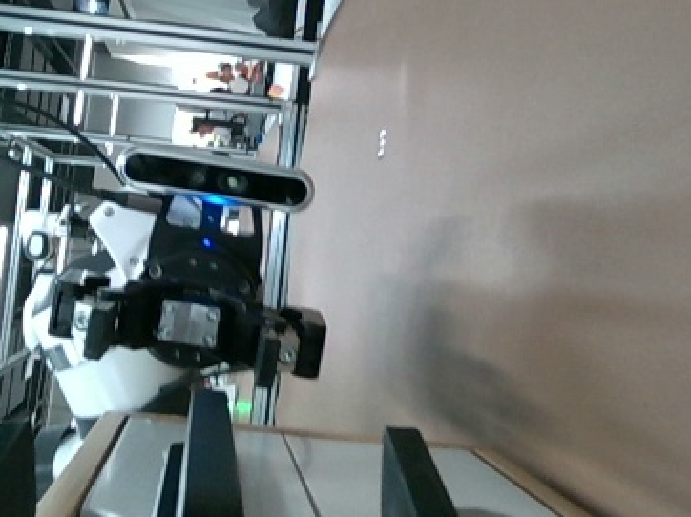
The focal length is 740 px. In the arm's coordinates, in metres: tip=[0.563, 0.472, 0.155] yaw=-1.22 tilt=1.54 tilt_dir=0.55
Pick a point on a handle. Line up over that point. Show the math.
Handle: at (212, 506)
Where the gripper would land: (211, 453)
Offset right in the image ≈ 0.001 m
Offset up in the image ≈ -0.017 m
Image right, in the arm's axes = (cos(yaw), sin(yaw)) = (cos(-1.22), sin(-1.22)) = (0.344, -0.939)
Image up, in the arm's axes = (-sin(yaw), cos(yaw)) = (0.939, 0.344)
Move = offset right × image right + offset up × image up = 0.001 × (0.344, -0.939) + (-0.017) × (0.939, 0.344) = (-0.016, -0.007) m
Goal = tip + move = (0.563, 0.472) + (-0.016, -0.007) = (0.547, 0.465) m
Distance to move = √((-0.016)² + (-0.007)²) = 0.017 m
Lined up before the move (within 0.02 m)? 0.017 < 0.02, so yes
